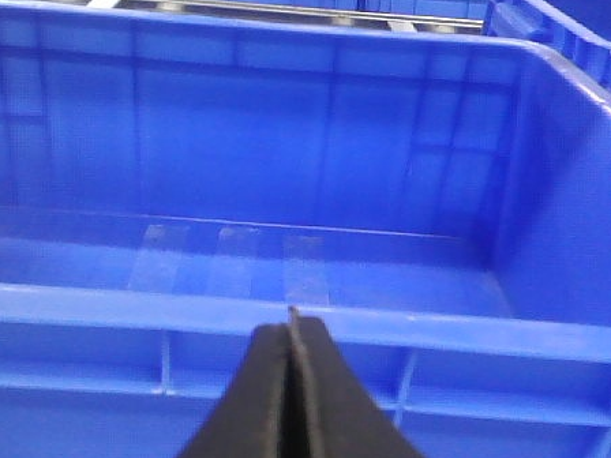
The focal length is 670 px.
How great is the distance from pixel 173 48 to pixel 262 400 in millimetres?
374

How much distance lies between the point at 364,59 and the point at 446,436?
28.5 cm

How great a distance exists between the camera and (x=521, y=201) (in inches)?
17.06

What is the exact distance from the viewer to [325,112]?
1.477 feet

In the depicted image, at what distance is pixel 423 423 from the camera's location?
0.20 meters

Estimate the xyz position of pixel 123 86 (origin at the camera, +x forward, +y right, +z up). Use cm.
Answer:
(43.9, -12.2, 9.5)

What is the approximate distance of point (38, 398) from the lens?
0.20 m

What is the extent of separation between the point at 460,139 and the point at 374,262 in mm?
104

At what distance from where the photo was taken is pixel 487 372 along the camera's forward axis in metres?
0.19

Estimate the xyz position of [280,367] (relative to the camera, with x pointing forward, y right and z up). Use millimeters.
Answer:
(97, -4, -20)

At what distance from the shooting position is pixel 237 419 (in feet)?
0.28

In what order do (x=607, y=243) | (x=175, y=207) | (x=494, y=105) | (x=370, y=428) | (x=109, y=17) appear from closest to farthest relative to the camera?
(x=370, y=428) < (x=607, y=243) < (x=109, y=17) < (x=494, y=105) < (x=175, y=207)

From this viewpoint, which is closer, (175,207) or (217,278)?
(217,278)

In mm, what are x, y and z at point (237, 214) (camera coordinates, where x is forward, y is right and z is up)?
(489, -50, 11)

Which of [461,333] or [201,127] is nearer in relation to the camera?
[461,333]

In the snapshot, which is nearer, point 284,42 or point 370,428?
point 370,428

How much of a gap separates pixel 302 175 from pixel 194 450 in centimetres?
40.1

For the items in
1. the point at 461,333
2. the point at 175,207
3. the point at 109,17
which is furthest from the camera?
the point at 175,207

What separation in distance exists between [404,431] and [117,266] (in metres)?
0.28

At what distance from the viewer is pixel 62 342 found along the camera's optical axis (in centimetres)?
18.6

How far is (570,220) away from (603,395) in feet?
0.63

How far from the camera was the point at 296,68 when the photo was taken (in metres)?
0.43

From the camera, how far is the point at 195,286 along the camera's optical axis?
0.43m
